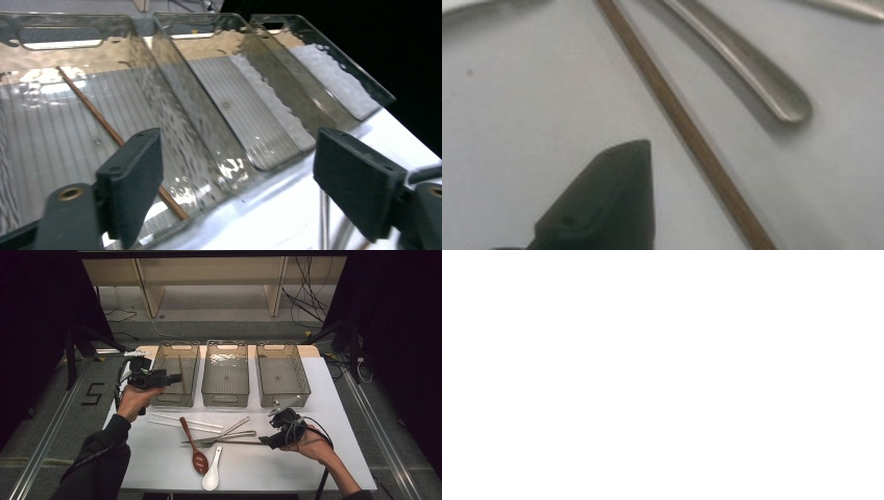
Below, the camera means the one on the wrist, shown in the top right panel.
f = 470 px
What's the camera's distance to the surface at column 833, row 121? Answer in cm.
About 16.1 cm.

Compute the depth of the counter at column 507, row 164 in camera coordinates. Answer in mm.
I'd estimate 183 mm.

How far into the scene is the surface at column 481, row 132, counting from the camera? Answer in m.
Roughly 0.189 m.

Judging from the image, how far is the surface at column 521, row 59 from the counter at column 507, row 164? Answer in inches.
1.7 in or so.

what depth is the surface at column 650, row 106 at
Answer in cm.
17.8 cm, roughly.

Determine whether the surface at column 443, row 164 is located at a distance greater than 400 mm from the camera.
No

